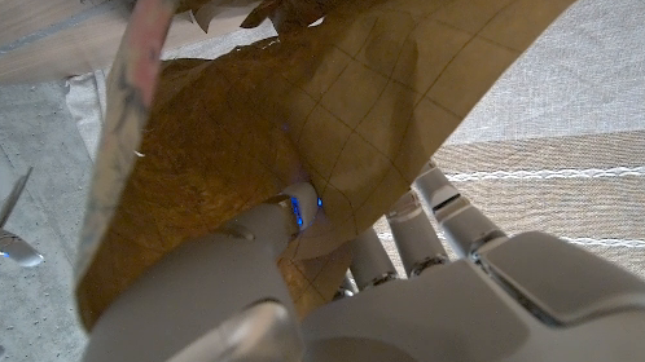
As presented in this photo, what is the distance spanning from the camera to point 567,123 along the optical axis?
1.309 feet

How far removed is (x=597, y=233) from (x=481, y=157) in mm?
211

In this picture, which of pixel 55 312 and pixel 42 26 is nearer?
pixel 42 26

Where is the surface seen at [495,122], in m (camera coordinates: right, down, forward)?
(0.272, -0.084, 0.439)

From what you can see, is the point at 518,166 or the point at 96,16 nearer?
the point at 96,16

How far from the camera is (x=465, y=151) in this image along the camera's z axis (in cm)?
46.9

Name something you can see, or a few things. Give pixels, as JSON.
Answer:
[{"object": "paper", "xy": [364, 85]}]

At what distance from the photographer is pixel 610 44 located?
1.179ft

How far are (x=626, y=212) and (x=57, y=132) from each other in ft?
3.985

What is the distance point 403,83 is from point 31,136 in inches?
38.46

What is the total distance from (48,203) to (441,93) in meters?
0.996

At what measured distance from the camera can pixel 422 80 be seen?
10.9 cm

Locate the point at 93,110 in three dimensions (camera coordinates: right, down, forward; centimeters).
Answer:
(-57.7, -16.0, 80.2)

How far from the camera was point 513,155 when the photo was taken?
44.1cm

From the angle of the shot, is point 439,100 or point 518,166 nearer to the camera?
point 439,100

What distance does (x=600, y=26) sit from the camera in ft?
1.181

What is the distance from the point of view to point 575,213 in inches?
16.70

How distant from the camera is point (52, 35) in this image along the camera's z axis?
15.67 inches
